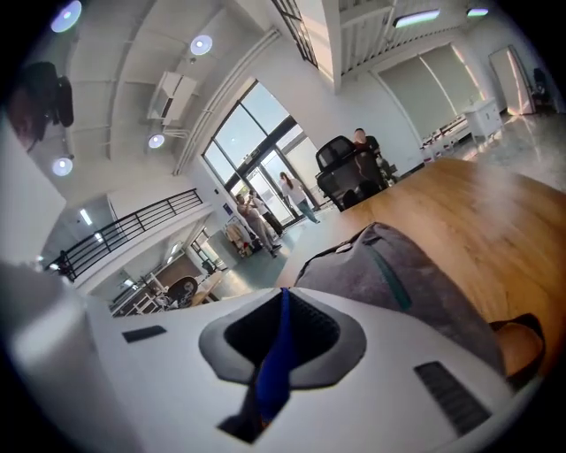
| closer one (the spot at pixel x=325, y=191, the backpack located at x=388, y=280) | the backpack located at x=388, y=280 |
| distant one of the spot at pixel x=260, y=177, the spot at pixel x=374, y=294 | the spot at pixel x=260, y=177 |
| distance from camera to the spot at pixel x=346, y=184 | 1.04 m |
